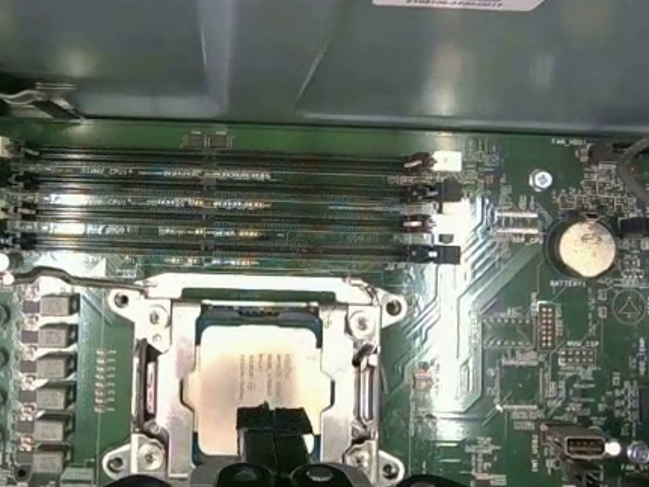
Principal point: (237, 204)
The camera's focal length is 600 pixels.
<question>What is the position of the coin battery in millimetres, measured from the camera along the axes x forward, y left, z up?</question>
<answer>(207, -121, -15)</answer>
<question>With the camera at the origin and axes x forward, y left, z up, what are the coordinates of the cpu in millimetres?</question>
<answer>(200, -8, -57)</answer>
